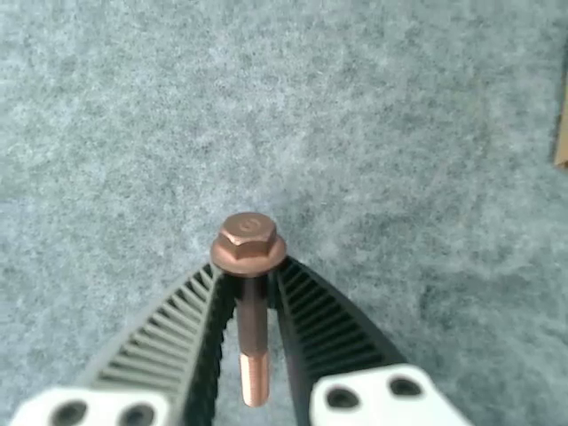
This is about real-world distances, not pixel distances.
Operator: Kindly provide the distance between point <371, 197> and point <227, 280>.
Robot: 9.6 cm
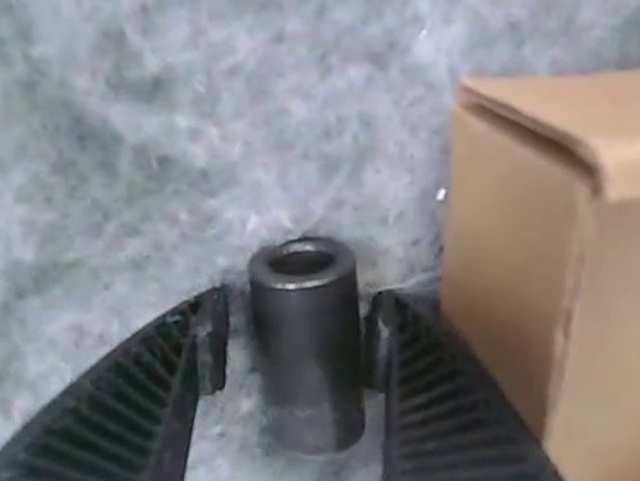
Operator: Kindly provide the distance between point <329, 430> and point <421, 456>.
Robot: 3.3 cm
